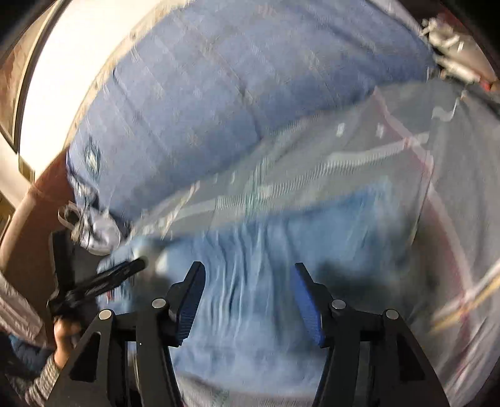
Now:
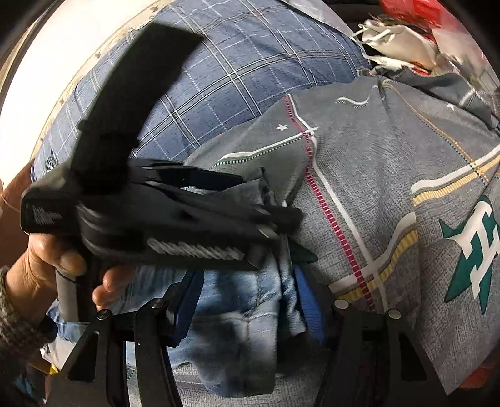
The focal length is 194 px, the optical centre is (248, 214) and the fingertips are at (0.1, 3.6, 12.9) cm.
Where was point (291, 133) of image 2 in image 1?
[389, 140]
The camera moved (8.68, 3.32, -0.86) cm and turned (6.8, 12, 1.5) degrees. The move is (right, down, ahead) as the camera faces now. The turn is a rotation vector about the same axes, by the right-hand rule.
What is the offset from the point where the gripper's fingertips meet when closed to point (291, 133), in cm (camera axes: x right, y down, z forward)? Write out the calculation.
Match in image 1: (389, 140)
Lens distortion: too large to triangulate
Estimated depth: about 22.6 cm
Right of the camera: about 5.3 cm
Down from the camera: about -10.2 cm
From the fingertips = (right, down, depth) - fingertips = (5.3, -10.2, 22.6) - (0.1, 3.6, 12.9) = (5.2, -13.8, 9.7) cm
Between the fingers? no
